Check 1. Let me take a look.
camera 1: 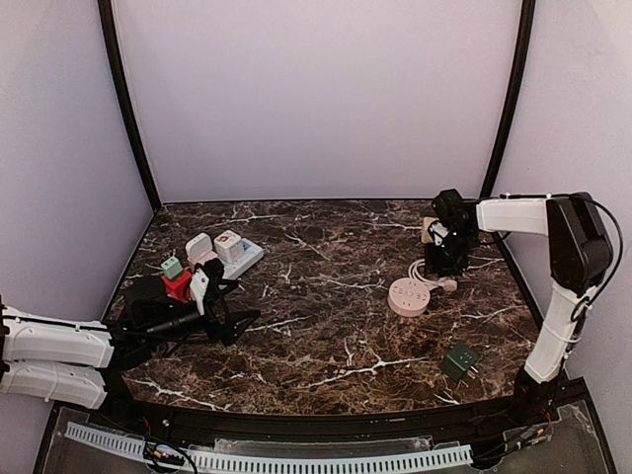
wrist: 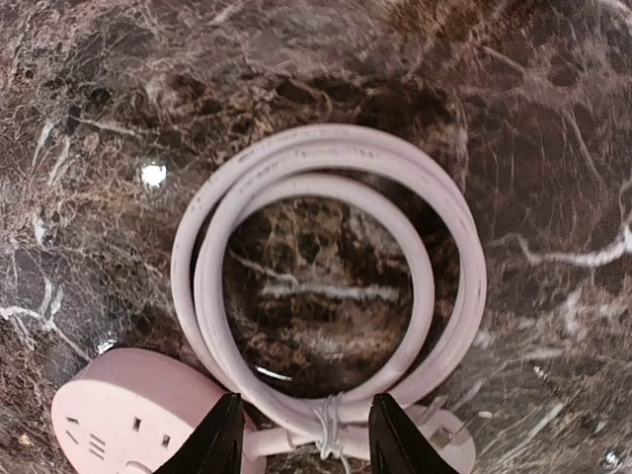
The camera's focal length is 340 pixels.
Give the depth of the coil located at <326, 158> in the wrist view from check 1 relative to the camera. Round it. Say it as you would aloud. ten centimetres
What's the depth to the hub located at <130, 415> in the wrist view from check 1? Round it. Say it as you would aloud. ten centimetres
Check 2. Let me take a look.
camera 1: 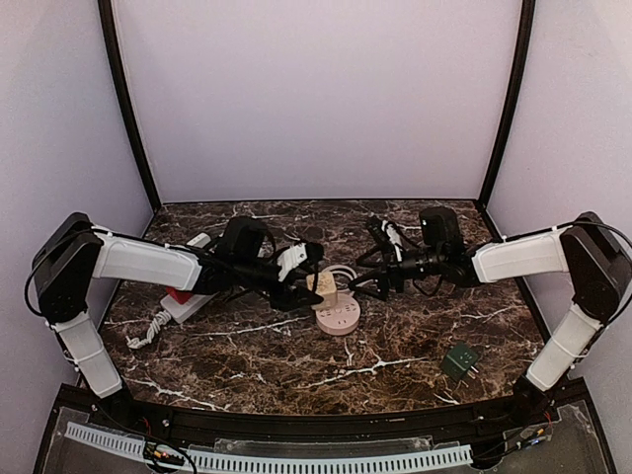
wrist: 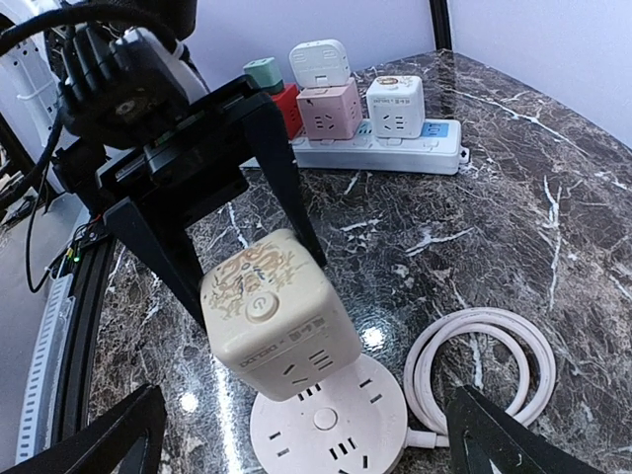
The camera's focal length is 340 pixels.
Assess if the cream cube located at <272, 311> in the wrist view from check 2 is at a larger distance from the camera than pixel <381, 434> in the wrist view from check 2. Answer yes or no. no
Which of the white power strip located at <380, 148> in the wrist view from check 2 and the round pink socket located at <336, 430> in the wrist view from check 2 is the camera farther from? the white power strip
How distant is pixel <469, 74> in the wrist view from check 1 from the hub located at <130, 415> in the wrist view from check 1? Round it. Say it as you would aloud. seventeen centimetres
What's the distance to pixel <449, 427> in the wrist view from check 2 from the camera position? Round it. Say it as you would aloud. nine centimetres
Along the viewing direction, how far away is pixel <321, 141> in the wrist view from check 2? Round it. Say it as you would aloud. forty centimetres
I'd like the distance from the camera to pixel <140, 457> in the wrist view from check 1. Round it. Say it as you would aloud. eleven centimetres
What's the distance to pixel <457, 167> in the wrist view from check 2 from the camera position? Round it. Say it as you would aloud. thirty-four centimetres
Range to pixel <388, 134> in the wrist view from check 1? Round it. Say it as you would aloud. ten centimetres
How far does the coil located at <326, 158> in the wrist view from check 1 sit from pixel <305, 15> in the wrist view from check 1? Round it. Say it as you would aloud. five centimetres
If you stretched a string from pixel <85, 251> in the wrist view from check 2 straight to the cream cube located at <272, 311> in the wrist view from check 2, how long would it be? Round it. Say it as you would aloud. forty-seven centimetres
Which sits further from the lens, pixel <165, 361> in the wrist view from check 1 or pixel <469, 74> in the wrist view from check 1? pixel <165, 361> in the wrist view from check 1
